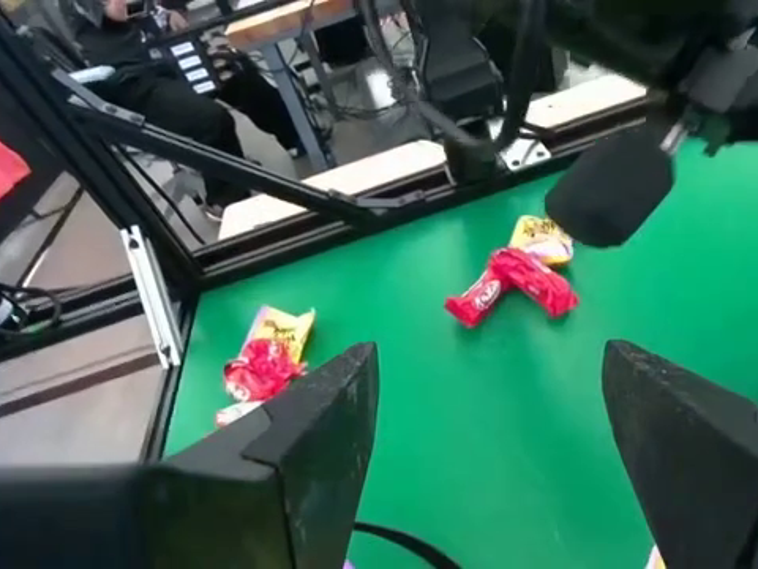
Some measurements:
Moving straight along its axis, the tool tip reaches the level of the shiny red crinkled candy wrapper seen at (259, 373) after 29.5 cm.
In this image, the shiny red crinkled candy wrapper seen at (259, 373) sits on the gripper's left.
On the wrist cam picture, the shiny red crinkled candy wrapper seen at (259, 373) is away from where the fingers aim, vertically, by 17.8 cm down.
